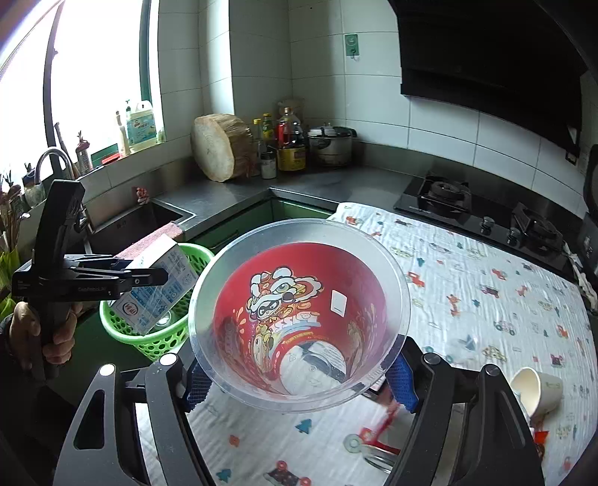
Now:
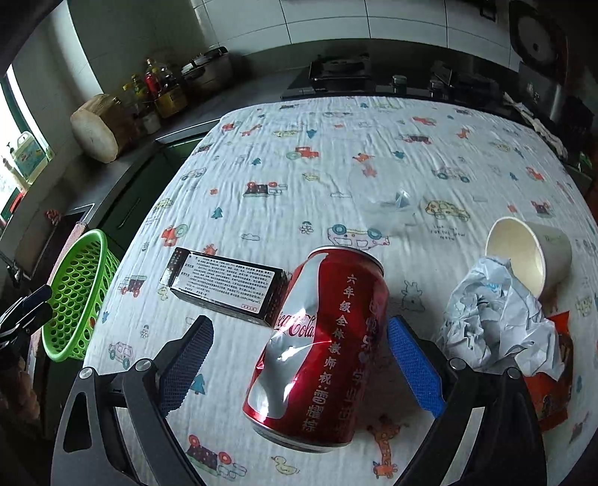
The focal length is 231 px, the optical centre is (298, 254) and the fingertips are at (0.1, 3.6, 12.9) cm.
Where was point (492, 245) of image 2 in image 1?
[514, 382]
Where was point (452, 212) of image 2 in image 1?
[497, 356]
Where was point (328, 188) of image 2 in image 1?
[428, 317]
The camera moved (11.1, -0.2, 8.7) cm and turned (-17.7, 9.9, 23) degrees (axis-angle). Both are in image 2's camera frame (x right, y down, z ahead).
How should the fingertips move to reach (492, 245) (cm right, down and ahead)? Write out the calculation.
Match in image 1: (514, 382)
Lens distortion: too large to triangulate
Estimated depth ≈ 14.8 cm
Right of the camera ≈ 16.9 cm
Down from the camera ≈ -0.8 cm
Offset = (right, down, depth) − fingertips = (16.9, -0.8, 14.8) − (0.1, 3.6, 12.9) = (16.8, -4.4, 1.9) cm
Between the fingers? no
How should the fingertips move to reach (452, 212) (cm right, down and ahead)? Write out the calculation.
Match in image 1: (497, 356)
Lens distortion: too large to triangulate
Estimated depth ≈ 19.4 cm
Right of the camera ≈ 15.8 cm
Down from the camera ≈ -4.3 cm
Offset = (right, down, depth) − fingertips = (15.8, -4.3, 19.4) − (0.1, 3.6, 12.9) = (15.7, -7.9, 6.5) cm
Between the fingers? no
